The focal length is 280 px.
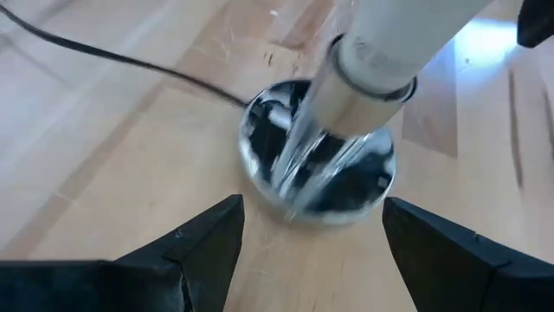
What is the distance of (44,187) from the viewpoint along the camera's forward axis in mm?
160

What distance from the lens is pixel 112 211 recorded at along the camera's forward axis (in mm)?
160

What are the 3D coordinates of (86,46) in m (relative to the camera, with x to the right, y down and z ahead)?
(-0.154, -0.090, 0.222)

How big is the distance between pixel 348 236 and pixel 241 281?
2.77 inches

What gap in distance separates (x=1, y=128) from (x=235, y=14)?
0.673 ft

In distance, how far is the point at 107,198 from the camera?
16.3 centimetres

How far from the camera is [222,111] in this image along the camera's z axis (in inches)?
8.27

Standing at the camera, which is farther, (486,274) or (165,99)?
(165,99)

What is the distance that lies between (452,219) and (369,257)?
0.234 feet

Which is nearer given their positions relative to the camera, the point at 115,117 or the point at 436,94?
the point at 115,117

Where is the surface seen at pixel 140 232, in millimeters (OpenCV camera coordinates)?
(-78, 41, 156)

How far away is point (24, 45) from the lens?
212 millimetres

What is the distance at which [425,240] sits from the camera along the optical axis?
7.5cm

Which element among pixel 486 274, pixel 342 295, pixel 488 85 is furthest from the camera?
pixel 488 85

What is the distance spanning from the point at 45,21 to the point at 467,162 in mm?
359

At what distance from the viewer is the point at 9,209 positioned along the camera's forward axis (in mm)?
151

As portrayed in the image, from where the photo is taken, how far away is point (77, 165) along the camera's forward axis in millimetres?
170

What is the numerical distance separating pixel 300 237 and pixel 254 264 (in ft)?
0.107

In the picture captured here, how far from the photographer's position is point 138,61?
0.222m

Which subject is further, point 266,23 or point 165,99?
point 266,23

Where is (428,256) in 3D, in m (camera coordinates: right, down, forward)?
(0.040, 0.026, 0.074)

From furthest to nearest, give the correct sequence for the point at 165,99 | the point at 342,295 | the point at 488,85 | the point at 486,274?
the point at 488,85 > the point at 165,99 > the point at 342,295 > the point at 486,274

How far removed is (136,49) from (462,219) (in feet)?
0.920
